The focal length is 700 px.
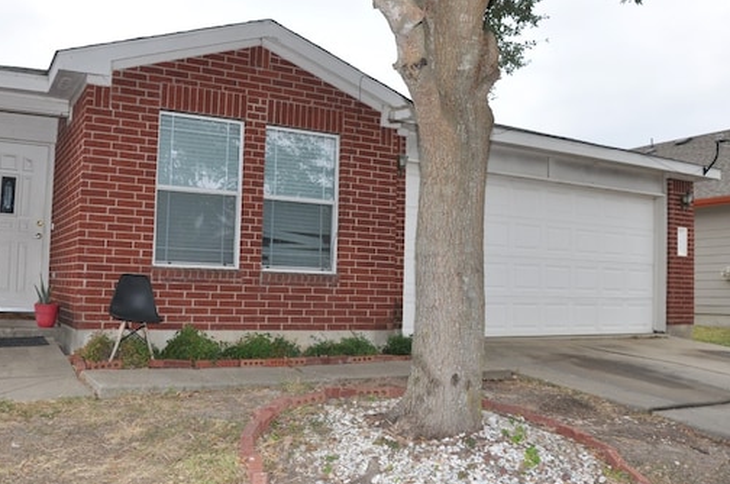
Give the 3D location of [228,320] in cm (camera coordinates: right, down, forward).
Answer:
(-149, 86, 757)

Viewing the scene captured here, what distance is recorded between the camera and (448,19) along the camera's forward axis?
425cm

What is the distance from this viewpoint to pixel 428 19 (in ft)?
14.2

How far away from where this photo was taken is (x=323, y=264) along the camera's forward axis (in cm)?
827

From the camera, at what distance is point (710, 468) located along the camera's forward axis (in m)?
4.64

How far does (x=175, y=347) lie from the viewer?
704 cm

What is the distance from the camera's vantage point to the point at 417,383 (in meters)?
4.25

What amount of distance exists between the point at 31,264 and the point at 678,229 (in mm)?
10027

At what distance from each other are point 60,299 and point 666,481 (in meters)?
6.42

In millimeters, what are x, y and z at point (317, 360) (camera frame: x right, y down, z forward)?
(-506, 1262, 7501)

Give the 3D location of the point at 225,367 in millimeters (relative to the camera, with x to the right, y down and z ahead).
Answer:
(-1386, 1240, 6909)

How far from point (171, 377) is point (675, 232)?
9117 millimetres

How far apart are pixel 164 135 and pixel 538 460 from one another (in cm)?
522

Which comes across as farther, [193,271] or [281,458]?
[193,271]

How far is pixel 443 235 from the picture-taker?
4.17 m

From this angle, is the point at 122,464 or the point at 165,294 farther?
the point at 165,294

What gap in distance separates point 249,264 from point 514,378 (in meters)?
3.06

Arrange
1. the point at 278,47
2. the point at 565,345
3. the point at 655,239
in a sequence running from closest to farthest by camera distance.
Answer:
the point at 278,47
the point at 565,345
the point at 655,239

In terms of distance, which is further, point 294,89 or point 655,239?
point 655,239

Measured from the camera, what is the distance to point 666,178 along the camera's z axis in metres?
12.0

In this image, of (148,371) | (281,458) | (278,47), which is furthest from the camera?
(278,47)

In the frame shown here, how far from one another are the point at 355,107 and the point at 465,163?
442 cm

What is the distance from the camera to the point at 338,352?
7.90 metres
